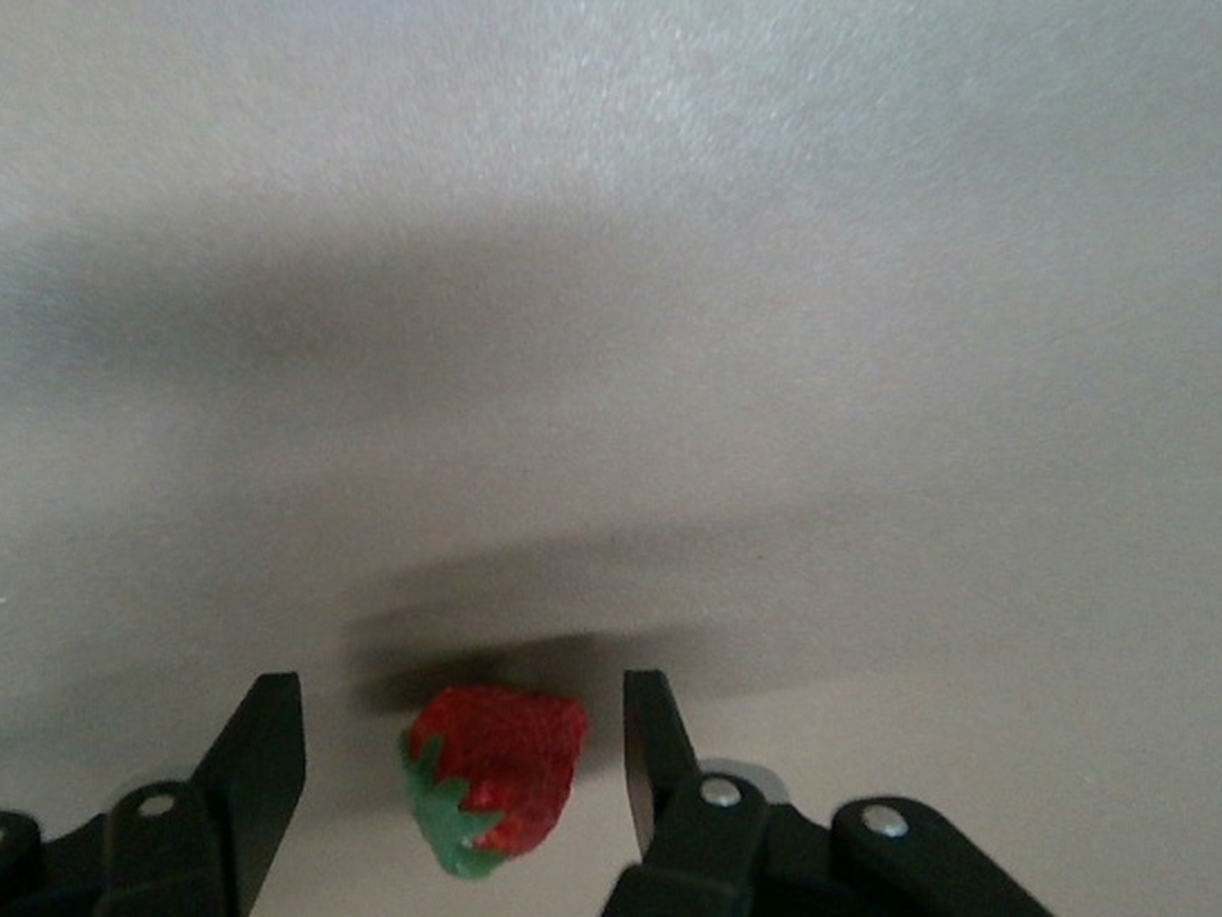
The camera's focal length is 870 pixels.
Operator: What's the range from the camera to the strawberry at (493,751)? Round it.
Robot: 15 cm
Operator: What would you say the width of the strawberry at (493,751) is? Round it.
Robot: 3 cm
